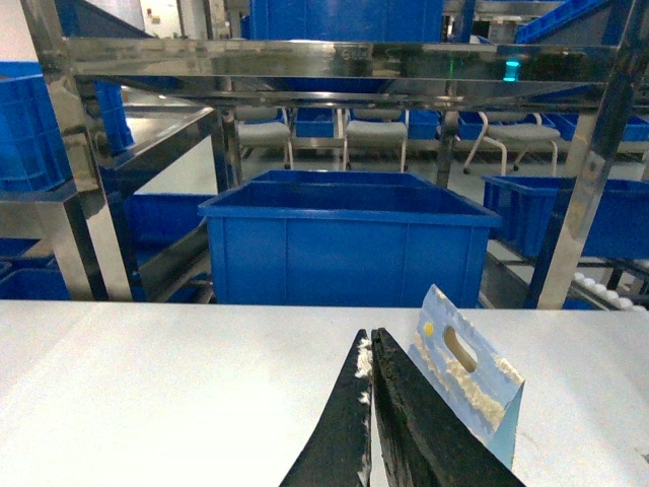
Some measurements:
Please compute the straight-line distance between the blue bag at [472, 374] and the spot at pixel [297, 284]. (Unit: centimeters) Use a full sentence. The estimated distance from the spot at pixel [297, 284] to the blue bag at [472, 374] is 39.5 cm.
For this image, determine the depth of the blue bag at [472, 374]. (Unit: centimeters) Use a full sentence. Along the camera's viewing axis, the blue bag at [472, 374] is 31.8 cm out.
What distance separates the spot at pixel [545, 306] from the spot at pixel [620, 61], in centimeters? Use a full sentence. The straight-line distance between the spot at pixel [545, 306] and the spot at pixel [620, 61] is 33.6 cm.
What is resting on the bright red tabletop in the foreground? The tabletop is white rather than red, and a pale blue item with an elongated opening rests on it.
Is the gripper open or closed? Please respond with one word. Closed
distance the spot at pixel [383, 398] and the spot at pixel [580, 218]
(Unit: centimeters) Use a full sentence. A straight line from the spot at pixel [383, 398] to the spot at pixel [580, 218] would be 55.6 cm long.
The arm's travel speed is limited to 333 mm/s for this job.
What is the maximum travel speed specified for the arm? 333 mm/s
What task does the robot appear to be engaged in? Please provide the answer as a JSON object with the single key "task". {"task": "reaching towards an item on a tabletop, possibly to pick it up"}
